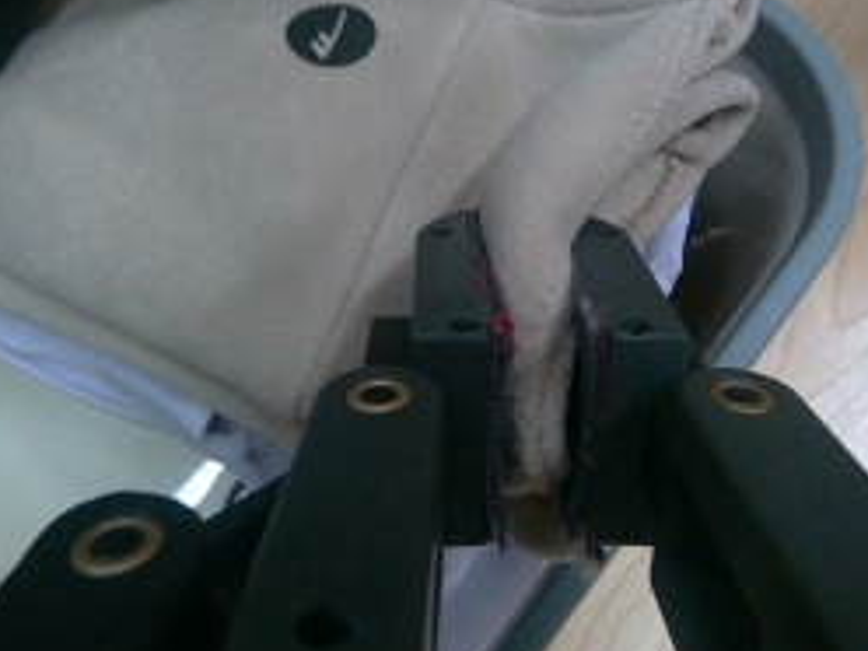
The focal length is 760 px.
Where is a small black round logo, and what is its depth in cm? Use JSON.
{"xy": [334, 33], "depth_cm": 13.2}
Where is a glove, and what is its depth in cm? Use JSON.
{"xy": [299, 82], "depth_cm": 12.8}
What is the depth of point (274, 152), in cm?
12.3
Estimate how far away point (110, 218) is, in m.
0.120
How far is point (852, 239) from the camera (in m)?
0.204
